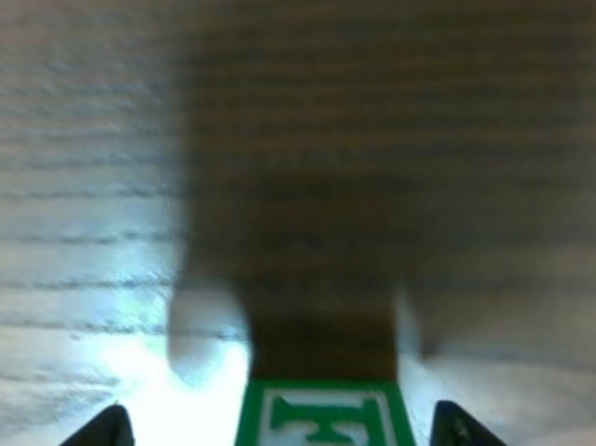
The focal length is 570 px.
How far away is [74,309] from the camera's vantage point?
0.356 feet

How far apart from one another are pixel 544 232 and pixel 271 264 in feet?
0.160

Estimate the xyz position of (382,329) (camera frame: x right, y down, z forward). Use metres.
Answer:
(0.016, 0.020, 0.108)

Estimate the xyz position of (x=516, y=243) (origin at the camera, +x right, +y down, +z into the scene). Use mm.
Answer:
(39, 4, 103)

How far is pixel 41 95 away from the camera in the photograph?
3.89 inches

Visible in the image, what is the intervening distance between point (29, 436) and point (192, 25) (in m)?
0.090

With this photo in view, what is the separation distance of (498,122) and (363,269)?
34mm

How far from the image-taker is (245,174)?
0.101m

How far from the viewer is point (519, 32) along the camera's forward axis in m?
0.095

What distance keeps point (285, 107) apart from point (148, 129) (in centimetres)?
2.4

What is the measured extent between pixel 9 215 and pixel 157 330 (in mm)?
35

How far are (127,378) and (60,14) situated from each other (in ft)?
0.225

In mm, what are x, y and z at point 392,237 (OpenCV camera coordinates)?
(17, 3, 103)

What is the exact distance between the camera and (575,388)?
110 millimetres

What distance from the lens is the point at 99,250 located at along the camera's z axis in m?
0.105

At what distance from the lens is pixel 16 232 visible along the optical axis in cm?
10.5

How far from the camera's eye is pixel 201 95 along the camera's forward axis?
98 mm

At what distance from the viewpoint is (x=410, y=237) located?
0.339ft
